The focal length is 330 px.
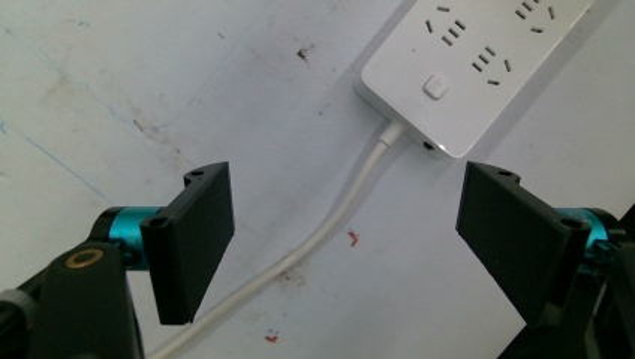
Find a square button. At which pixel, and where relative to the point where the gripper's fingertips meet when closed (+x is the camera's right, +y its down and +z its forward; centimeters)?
[436, 84], offset (6.4, -6.1, 9.0)

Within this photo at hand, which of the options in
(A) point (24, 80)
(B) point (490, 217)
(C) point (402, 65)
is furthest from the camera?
(A) point (24, 80)

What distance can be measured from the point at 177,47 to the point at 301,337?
0.750 ft

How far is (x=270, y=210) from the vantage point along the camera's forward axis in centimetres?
23.5

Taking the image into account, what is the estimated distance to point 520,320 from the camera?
0.245m

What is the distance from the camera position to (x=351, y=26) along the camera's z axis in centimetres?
23.2

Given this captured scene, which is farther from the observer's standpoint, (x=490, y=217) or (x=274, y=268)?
(x=274, y=268)

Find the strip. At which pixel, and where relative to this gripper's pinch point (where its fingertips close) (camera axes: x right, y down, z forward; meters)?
[466,68], offset (0.084, -0.072, 0.092)

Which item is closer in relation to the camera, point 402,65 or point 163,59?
point 402,65

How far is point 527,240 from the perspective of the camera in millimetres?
78

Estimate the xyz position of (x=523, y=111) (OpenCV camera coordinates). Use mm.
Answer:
(154, -51, 241)

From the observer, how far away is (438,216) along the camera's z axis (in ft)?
0.784

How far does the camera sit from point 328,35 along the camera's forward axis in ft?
0.758

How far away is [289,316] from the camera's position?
0.240m

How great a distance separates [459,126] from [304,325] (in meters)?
0.177

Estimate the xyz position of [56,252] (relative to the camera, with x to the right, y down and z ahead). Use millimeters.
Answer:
(-189, 52, 233)

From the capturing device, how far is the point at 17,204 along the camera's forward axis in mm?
231

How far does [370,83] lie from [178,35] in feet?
0.458

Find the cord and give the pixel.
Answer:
(330, 225)

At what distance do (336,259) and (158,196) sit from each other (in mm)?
136
